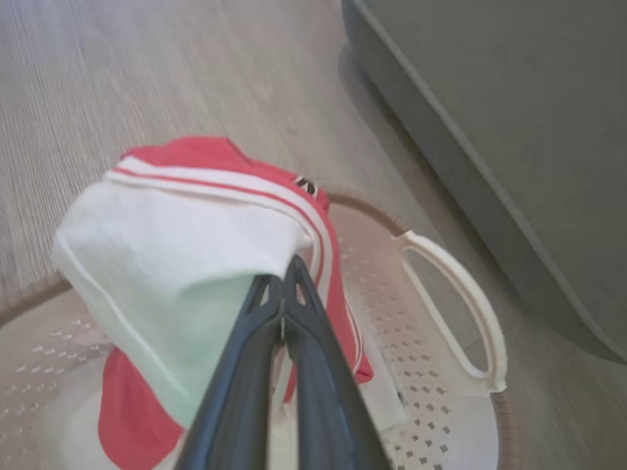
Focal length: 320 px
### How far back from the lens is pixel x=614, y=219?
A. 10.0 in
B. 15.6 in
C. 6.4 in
A

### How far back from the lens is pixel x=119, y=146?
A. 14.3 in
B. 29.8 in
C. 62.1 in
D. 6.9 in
A

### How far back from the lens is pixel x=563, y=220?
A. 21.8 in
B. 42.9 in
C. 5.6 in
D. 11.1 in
D

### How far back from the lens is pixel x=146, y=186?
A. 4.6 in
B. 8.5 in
A

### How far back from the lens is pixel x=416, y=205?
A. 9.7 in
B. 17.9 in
B

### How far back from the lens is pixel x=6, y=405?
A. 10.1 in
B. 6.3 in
B

